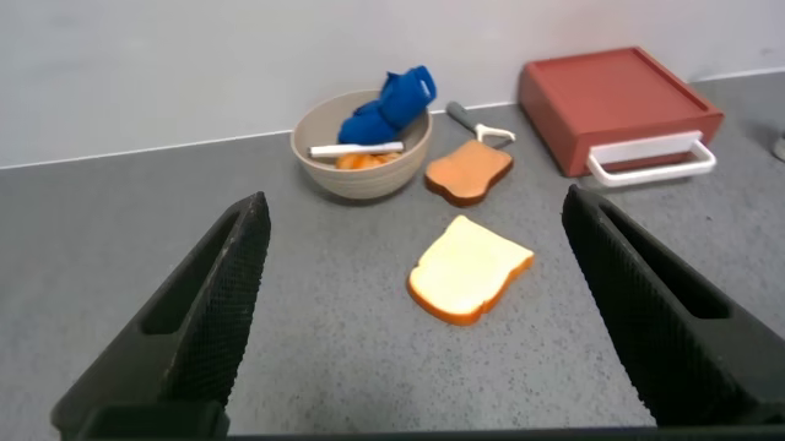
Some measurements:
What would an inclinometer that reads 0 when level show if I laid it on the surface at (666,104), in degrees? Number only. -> 1
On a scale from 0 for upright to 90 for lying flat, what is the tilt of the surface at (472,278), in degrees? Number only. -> 89
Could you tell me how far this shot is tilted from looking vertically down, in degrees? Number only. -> 43
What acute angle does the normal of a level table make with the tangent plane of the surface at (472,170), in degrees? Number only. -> 88
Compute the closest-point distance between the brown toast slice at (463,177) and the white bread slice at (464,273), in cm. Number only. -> 3.2
